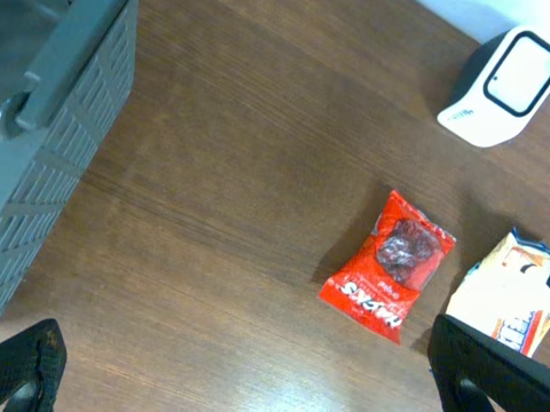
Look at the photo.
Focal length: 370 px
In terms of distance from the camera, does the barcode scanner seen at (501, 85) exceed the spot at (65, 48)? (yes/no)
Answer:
Yes.
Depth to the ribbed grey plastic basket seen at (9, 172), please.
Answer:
~146 mm.
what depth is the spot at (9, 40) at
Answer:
~360 mm.
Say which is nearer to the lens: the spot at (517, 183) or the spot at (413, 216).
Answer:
The spot at (413, 216).
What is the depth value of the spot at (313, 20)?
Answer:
~486 mm.
